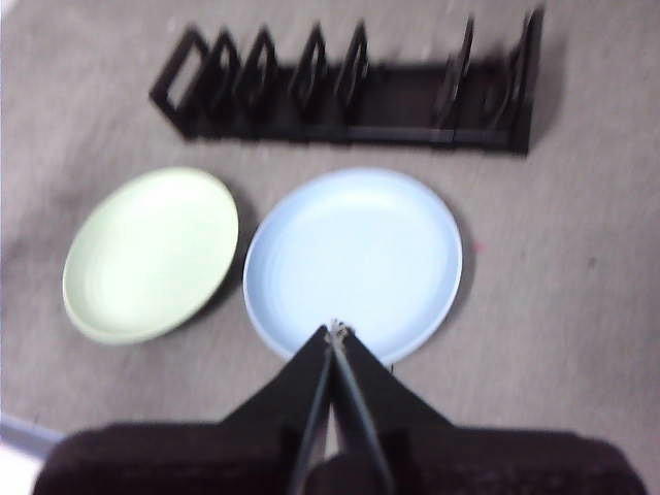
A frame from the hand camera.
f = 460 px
Compute the lateral displacement of the shallow round pale green plate at pixel <150, 257> from the center of the fingertips. Answer in millimeters.
Answer: Left by 203 mm
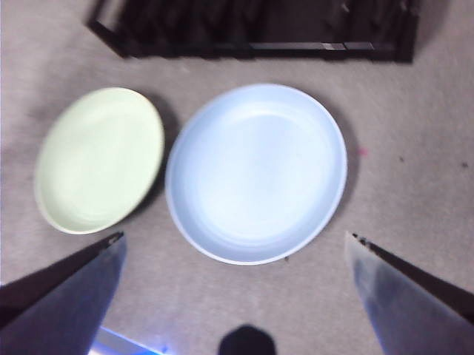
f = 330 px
Compute the lateral displacement of the shallow round pale green plate at pixel <101, 154> from the center of the fingertips. Answer in millimeters.
Answer: Left by 195 mm
